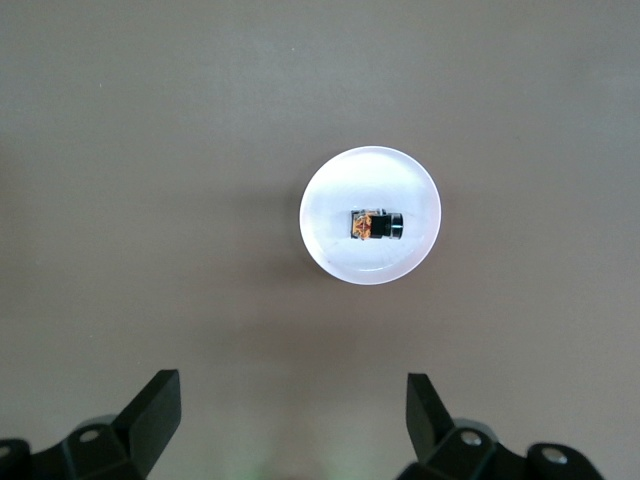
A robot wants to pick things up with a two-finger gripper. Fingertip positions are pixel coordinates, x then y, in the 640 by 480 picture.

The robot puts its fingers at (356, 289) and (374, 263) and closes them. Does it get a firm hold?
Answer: No

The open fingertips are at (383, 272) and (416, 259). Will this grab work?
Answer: No

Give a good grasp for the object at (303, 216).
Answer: [[395, 250], [404, 281]]

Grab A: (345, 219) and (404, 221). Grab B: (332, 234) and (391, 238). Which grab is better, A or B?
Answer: A

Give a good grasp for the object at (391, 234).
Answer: [[374, 202], [374, 242]]

